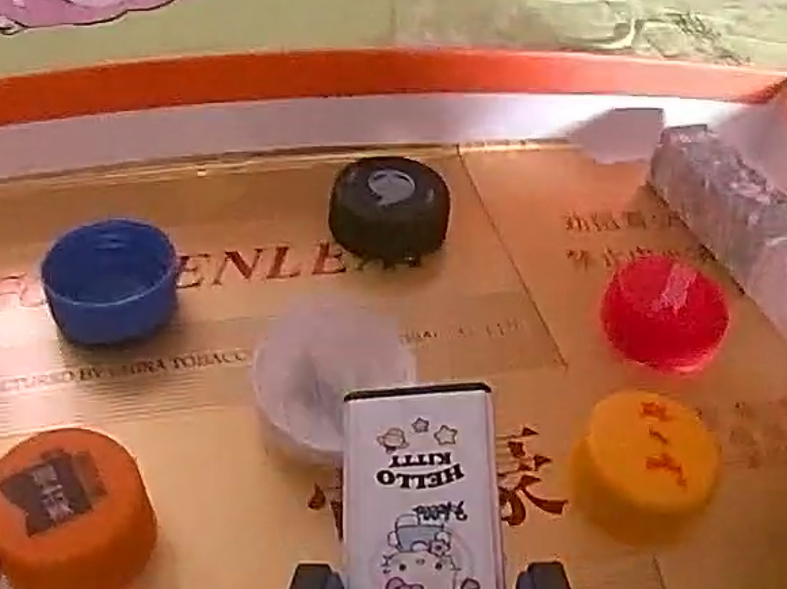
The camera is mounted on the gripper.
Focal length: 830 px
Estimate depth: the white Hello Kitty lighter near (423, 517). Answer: roughly 126 mm
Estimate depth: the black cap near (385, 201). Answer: roughly 196 mm
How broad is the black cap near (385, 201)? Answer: roughly 29 mm
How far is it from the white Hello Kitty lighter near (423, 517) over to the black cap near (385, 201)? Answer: roughly 94 mm
